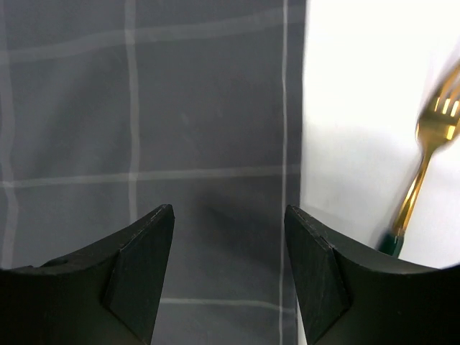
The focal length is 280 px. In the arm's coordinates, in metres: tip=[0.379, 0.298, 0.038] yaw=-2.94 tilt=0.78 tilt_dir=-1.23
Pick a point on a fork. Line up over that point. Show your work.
Fork: at (438, 127)
Where the gripper would land: (234, 201)
Gap right in the image ≈ 0.114 m
Gap up in the image ≈ 0.043 m
Image right, in the arm's axes = (cos(yaw), sin(yaw)) = (cos(-2.94), sin(-2.94)) = (-0.980, -0.200)
Image up, in the arm's axes = (-sin(yaw), cos(yaw)) = (0.200, -0.980)
Move = gap right * image right + gap up * image up = 0.114 * (-0.980, -0.200) + 0.043 * (0.200, -0.980) = (-0.103, -0.065) m
Goal = tip + move = (0.379, 0.298) + (-0.103, -0.065) = (0.276, 0.233) m
Distance to move = sqrt((-0.103)^2 + (-0.065)^2) = 0.122 m
Already lined up (within 0.02 m)? 0.122 >= 0.02, so no
